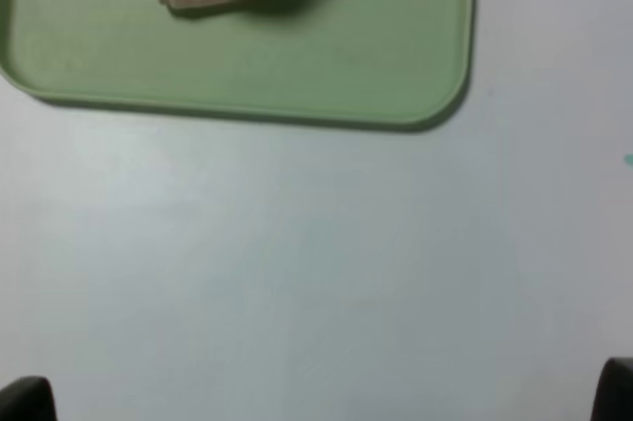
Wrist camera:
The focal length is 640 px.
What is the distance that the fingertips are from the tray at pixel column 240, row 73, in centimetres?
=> Approx. 28.9 centimetres
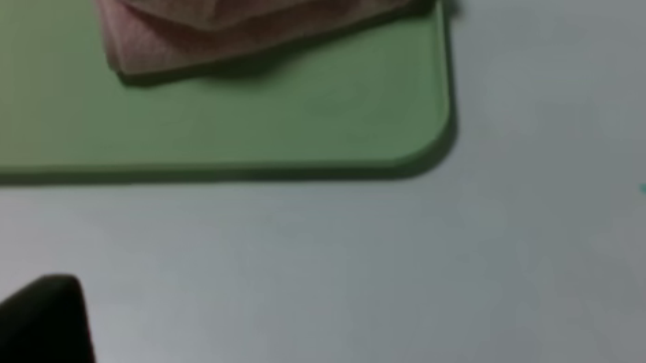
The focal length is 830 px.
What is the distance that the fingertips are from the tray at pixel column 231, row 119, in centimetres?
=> Approx. 32.1 centimetres
